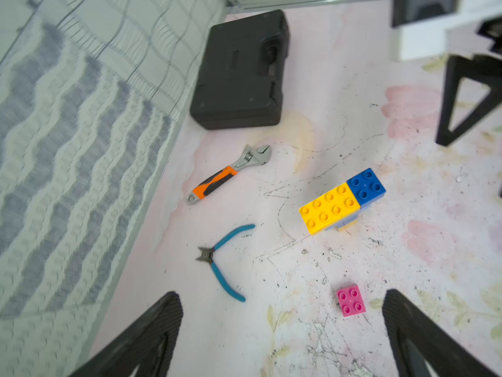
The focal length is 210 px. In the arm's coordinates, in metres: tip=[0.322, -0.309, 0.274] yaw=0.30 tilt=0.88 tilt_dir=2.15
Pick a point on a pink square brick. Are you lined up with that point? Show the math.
Pink square brick: at (350, 296)
Going straight down, the gripper lands at: (334, 279)
Gap right in the picture ≈ 0.021 m
Gap up in the picture ≈ -0.020 m
Picture right, in the arm's axes = (cos(yaw), sin(yaw)) = (cos(0.30), sin(0.30)) = (0.955, 0.296)
Picture up, in the arm's axes = (-sin(yaw), cos(yaw)) = (-0.296, 0.955)
Move = gap right × picture right + gap up × picture up = 0.021 × (0.955, 0.296) + (-0.020) × (-0.296, 0.955) = (0.026, -0.013) m
Goal = tip + move = (0.322, -0.309) + (0.026, -0.013) = (0.348, -0.322) m
Length of the move = √(0.026² + (-0.013)²) = 0.029 m
Lined up (within 0.02 m)? 0.029 ≥ 0.02, so no
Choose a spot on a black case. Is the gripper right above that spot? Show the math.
Black case: at (237, 98)
Going straight down, the gripper lands at: (334, 279)
Gap right in the picture ≈ -0.149 m
Gap up in the picture ≈ 0.299 m
Picture right, in the arm's axes = (cos(yaw), sin(yaw)) = (cos(0.30), sin(0.30)) = (0.955, 0.296)
Picture up, in the arm's axes = (-sin(yaw), cos(yaw)) = (-0.296, 0.955)
Move = gap right × picture right + gap up × picture up = -0.149 × (0.955, 0.296) + 0.299 × (-0.296, 0.955) = (-0.231, 0.241) m
Goal = tip + move = (0.322, -0.309) + (-0.231, 0.241) = (0.091, -0.068) m
Length of the move = √((-0.231)² + 0.241²) = 0.334 m
Lined up (within 0.02 m)? 0.334 ≥ 0.02, so no
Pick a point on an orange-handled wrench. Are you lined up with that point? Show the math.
Orange-handled wrench: at (253, 157)
Going straight down, the gripper lands at: (334, 279)
Gap right in the picture ≈ -0.136 m
Gap up in the picture ≈ 0.206 m
Picture right, in the arm's axes = (cos(yaw), sin(yaw)) = (cos(0.30), sin(0.30)) = (0.955, 0.296)
Picture up, in the arm's axes = (-sin(yaw), cos(yaw)) = (-0.296, 0.955)
Move = gap right × picture right + gap up × picture up = -0.136 × (0.955, 0.296) + 0.206 × (-0.296, 0.955) = (-0.191, 0.156) m
Goal = tip + move = (0.322, -0.309) + (-0.191, 0.156) = (0.131, -0.153) m
Length of the move = √((-0.191)² + 0.156²) = 0.247 m
Lined up (within 0.02 m)? 0.247 ≥ 0.02, so no
